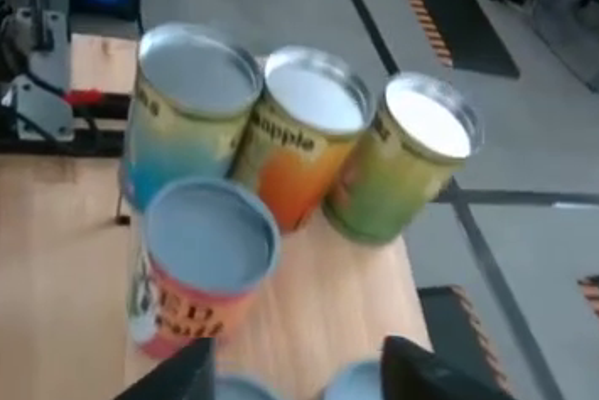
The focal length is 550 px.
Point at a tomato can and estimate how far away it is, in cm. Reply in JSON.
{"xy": [426, 134], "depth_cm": 31.9}
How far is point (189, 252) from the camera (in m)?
0.244
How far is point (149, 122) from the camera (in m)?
0.286
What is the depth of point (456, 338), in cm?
164.9
